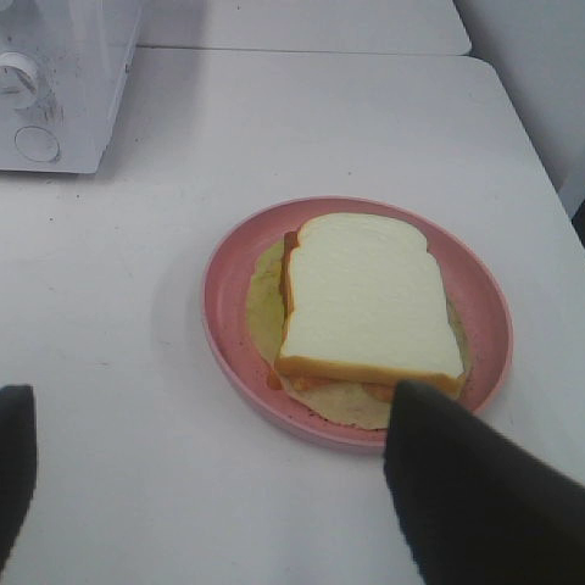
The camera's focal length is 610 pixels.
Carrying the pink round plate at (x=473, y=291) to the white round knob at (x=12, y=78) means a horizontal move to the left in the frame.
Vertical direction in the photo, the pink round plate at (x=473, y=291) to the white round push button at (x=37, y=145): up.
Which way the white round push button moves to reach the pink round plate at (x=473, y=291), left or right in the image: right.
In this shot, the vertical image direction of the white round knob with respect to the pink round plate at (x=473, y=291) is up.
